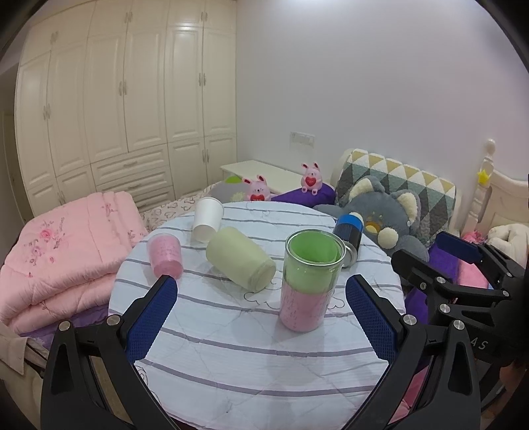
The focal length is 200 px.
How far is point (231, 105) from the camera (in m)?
1.953
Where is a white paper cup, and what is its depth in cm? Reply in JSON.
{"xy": [207, 219], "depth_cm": 41.7}
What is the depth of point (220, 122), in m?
1.967
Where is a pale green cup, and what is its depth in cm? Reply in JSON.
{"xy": [239, 258], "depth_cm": 30.6}
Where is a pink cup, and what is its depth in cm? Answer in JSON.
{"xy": [165, 253], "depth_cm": 31.4}
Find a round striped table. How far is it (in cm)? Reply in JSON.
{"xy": [251, 351], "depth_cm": 22.1}
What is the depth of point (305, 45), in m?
1.078
